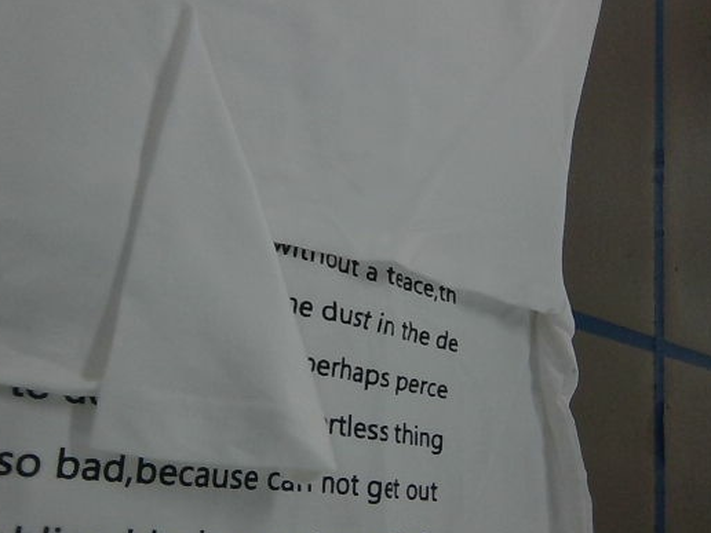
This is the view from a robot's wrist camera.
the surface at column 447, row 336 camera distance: 11.9 inches
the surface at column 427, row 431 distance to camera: 11.3 inches
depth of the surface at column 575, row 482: 13.1 inches
